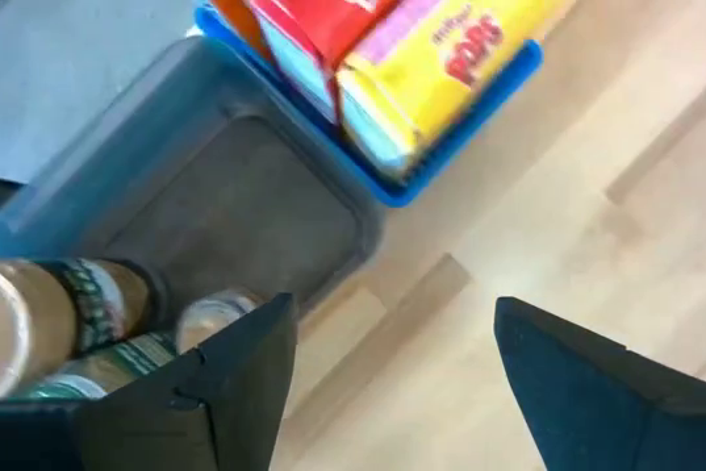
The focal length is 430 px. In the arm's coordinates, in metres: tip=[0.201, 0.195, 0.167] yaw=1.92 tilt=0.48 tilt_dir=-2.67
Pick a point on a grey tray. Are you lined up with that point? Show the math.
Grey tray: at (218, 195)
Going straight down, the gripper lands at: (392, 301)
Offset right in the image ~ -0.112 m
Offset up in the image ~ 0.067 m
Image right, in the arm's axes = (cos(yaw), sin(yaw)) = (cos(1.92), sin(1.92)) = (-0.342, 0.940)
Image up, in the arm's axes = (-sin(yaw), cos(yaw)) = (-0.940, -0.342)
Move = offset right * image right + offset up * image up = -0.112 * (-0.342, 0.940) + 0.067 * (-0.940, -0.342) = (-0.025, -0.128) m
Goal = tip + move = (0.201, 0.195) + (-0.025, -0.128) = (0.176, 0.067) m
Distance to move = sqrt((-0.025)**2 + (-0.128)**2) = 0.130 m
Lined up (within 0.02 m)? 0.130 >= 0.02, so no
